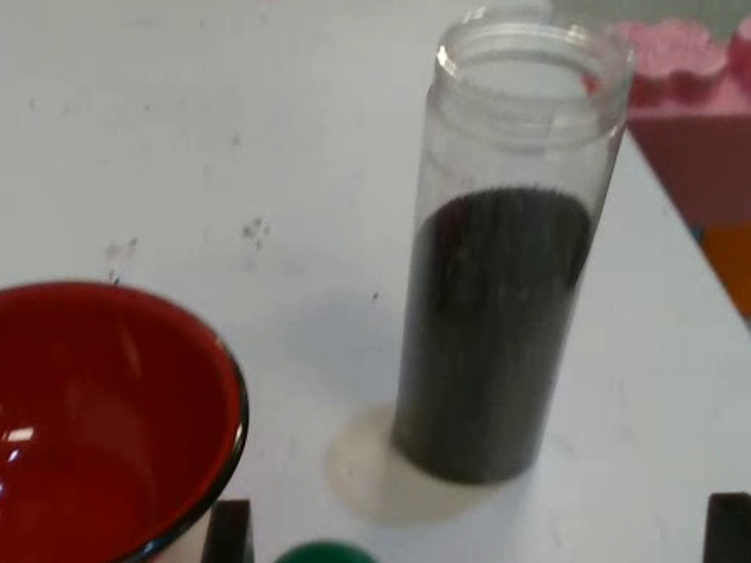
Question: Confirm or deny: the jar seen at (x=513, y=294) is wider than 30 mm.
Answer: Yep.

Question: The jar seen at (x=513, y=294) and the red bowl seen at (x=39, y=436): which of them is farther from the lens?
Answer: That would be the red bowl.

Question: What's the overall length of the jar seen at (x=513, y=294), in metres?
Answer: I'd say 0.188 m.

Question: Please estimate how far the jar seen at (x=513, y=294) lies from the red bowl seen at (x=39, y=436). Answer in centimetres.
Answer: I'd say 20.9 cm.

